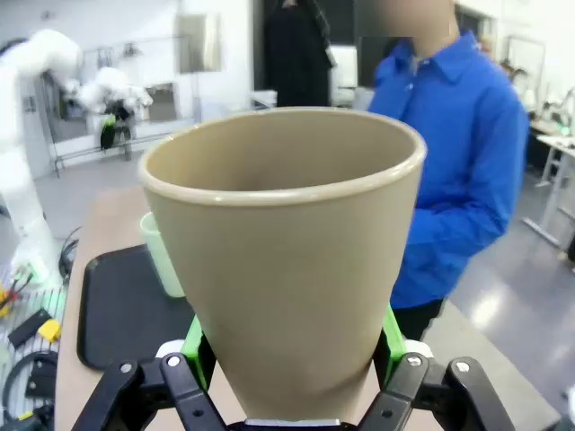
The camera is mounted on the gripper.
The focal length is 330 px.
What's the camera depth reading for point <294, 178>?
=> 0.128 metres
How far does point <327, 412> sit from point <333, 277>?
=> 0.078 metres
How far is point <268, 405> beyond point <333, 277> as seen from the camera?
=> 0.041 metres
